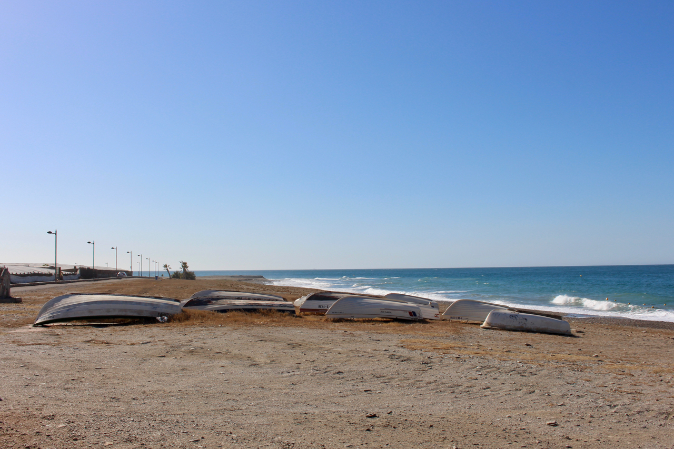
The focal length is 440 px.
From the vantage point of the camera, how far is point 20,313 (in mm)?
14492

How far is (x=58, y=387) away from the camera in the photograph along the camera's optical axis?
5109 mm

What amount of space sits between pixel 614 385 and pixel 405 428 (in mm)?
3898

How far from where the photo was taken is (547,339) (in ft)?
38.9

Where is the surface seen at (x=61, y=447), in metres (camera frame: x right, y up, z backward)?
(-2.10, -1.70, -3.38)

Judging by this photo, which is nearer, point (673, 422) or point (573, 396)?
point (673, 422)

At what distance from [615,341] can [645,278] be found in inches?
2764

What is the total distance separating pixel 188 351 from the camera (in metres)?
7.87

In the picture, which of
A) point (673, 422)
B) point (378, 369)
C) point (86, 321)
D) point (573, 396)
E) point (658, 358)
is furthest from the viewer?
point (86, 321)

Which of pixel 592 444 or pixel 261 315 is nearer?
pixel 592 444

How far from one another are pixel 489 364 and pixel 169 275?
76798mm

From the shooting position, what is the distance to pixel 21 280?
4662 centimetres

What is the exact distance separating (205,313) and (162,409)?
949cm

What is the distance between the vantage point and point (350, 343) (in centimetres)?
916

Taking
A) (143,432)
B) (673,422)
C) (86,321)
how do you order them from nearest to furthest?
1. (143,432)
2. (673,422)
3. (86,321)

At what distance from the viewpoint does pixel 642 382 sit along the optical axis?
659 centimetres

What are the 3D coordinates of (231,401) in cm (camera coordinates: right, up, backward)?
(-115, -195, -486)

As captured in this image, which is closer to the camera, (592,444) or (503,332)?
(592,444)

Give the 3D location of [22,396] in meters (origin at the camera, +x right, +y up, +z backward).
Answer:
(-3.31, -1.81, -4.66)

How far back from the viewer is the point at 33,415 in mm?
4043

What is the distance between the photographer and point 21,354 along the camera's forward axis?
7.12 metres

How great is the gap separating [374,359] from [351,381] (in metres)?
1.50

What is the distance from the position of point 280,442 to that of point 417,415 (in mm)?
1601
